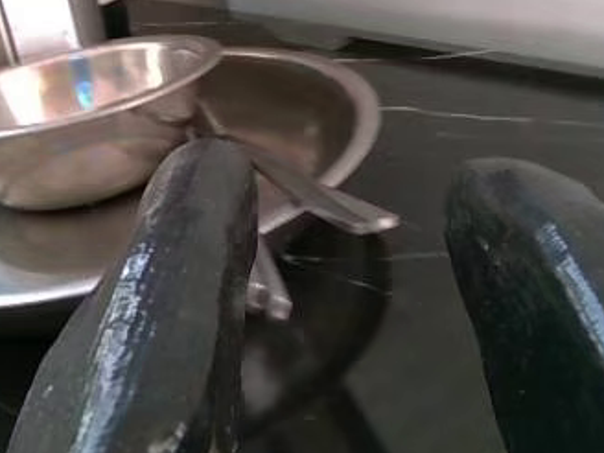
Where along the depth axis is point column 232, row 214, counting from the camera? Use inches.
About 3.1 inches

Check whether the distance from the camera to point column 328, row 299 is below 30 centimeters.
Yes

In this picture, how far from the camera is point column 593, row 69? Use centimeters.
About 37.0 centimeters

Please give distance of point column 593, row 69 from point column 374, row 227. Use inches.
About 9.4 inches

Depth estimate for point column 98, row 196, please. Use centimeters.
About 25.9 centimeters

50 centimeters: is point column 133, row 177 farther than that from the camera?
No

